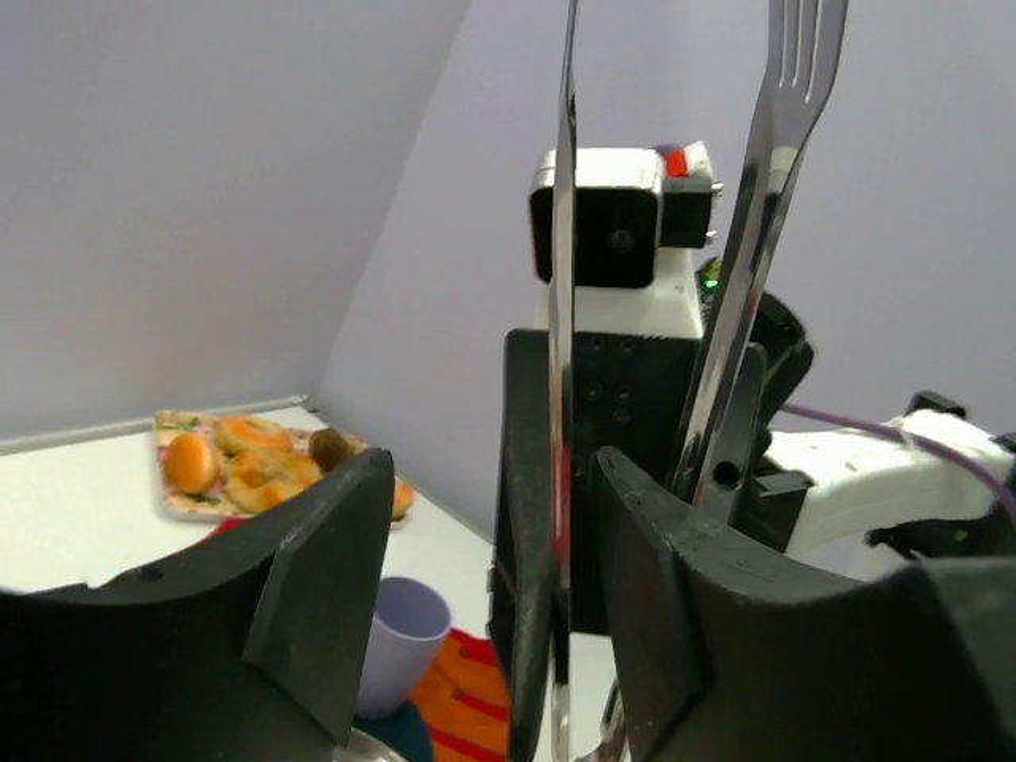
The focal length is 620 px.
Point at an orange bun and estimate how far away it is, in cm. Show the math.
Location: (192, 464)
Opposite edges: (192, 434), (192, 494)
Apparent size = 494 - 434 = 60 px
Real size: about 6.8 cm
Depth = focal length * real size / apparent size = 620 * 6.8 / 60 = 70.3 cm
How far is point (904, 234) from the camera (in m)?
0.692
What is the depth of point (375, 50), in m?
0.803
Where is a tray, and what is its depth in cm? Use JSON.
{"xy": [213, 507], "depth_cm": 10.3}
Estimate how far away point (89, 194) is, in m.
0.604
